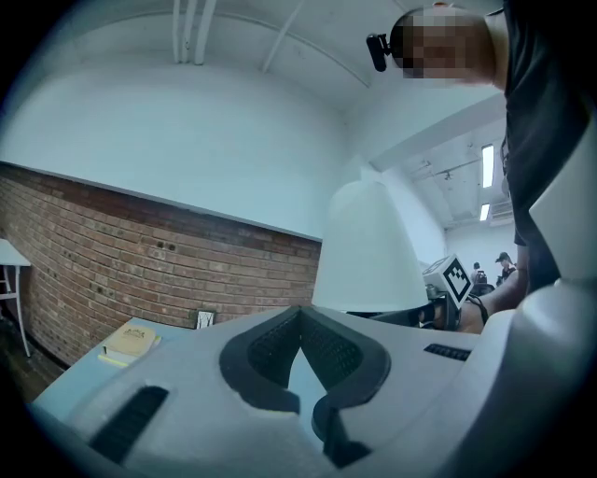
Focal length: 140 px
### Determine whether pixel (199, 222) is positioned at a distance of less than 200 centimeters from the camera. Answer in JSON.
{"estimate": true}

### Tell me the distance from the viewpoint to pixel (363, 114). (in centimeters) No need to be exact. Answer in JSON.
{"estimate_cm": 117}

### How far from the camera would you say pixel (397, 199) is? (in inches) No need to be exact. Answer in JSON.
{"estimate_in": 69}

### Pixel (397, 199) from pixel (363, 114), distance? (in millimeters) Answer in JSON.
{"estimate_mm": 1232}

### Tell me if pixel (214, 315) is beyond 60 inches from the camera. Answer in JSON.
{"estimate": false}

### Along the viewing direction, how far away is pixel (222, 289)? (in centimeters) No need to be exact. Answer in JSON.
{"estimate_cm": 74}

